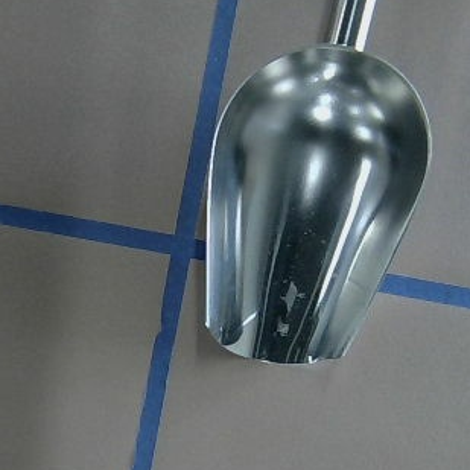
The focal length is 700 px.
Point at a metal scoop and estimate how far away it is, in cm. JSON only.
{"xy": [318, 198], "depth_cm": 32.2}
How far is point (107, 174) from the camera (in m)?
0.351
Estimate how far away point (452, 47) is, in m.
0.353
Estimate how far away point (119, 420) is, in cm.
35.4
